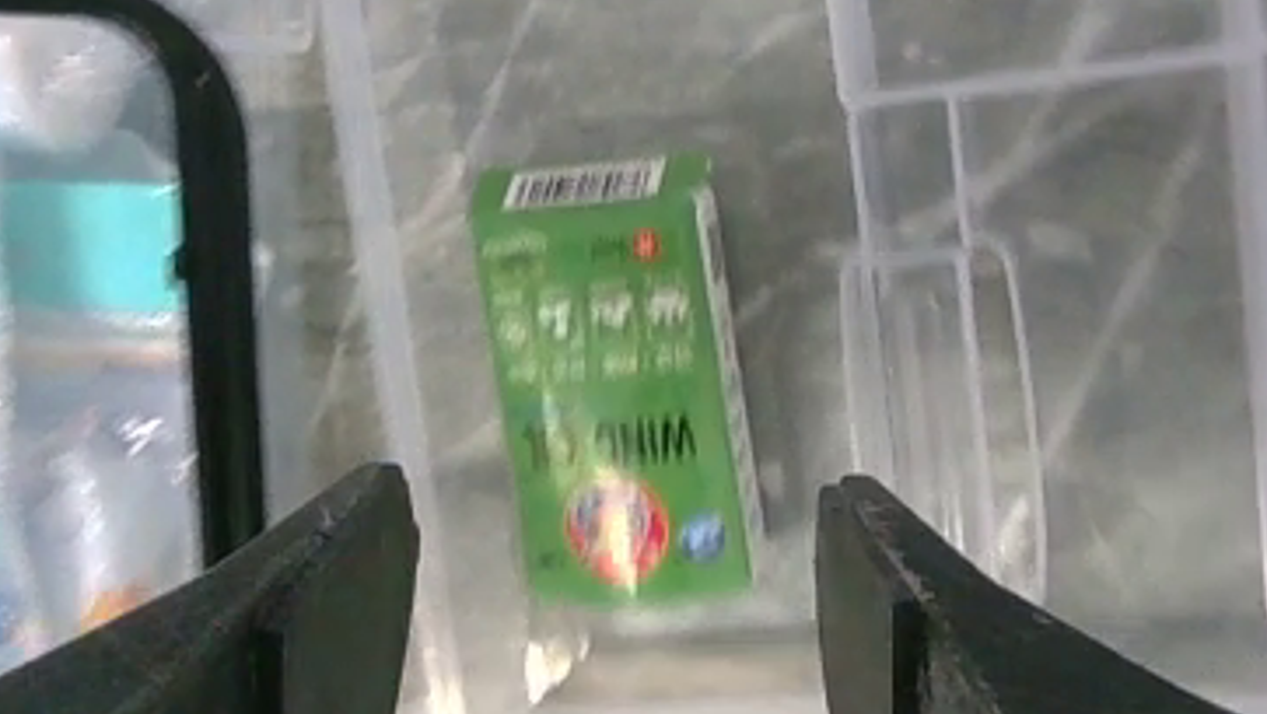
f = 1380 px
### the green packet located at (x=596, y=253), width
About 1.3 in

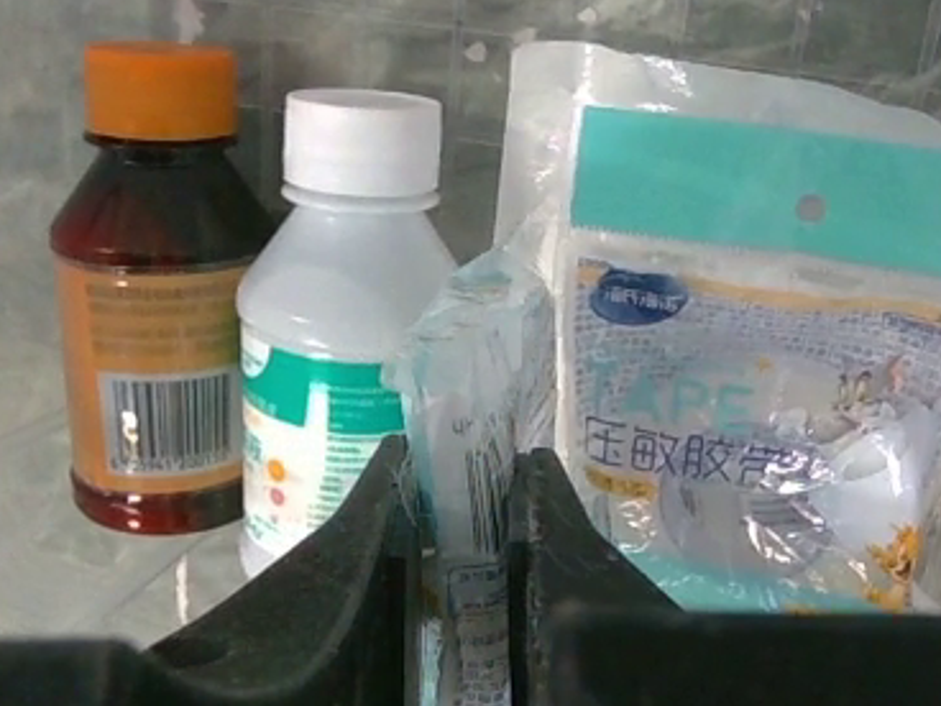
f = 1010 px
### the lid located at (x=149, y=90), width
About 0.7 in

